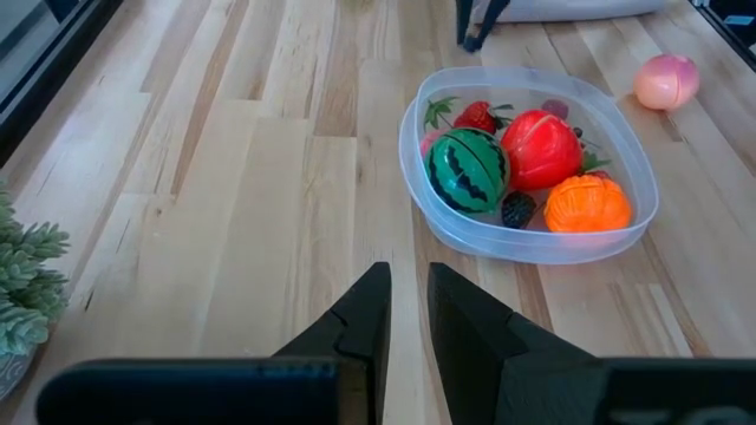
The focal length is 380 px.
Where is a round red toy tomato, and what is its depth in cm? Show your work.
Location: (542, 149)
Edges: (533, 110), (551, 187)
Size in pixels = √((551 − 533)² + (187 − 110)²) = 79 px
Actual size ≈ 5.5 cm
Distance from the camera = focal length × actual size ÷ size in pixels = 380 × 5.5 ÷ 79 = 26.5 cm
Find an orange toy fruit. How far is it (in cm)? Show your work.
Location: (587, 203)
Edges: (584, 175), (590, 231)
Size in pixels = √((590 − 584)² + (231 − 175)²) = 56 px
Actual size ≈ 3.7 cm
Distance from the camera = focal length × actual size ÷ size in pixels = 380 × 3.7 ÷ 56 = 25.1 cm
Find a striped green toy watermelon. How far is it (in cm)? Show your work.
Location: (468, 169)
Edges: (453, 127), (480, 213)
Size in pixels = √((480 − 453)² + (213 − 127)²) = 90 px
Actual size ≈ 5.8 cm
Distance from the camera = focal length × actual size ÷ size in pixels = 380 × 5.8 ÷ 90 = 24.5 cm
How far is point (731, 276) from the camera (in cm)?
27.7
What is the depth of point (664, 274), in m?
0.274
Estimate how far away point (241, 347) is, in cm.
23.0
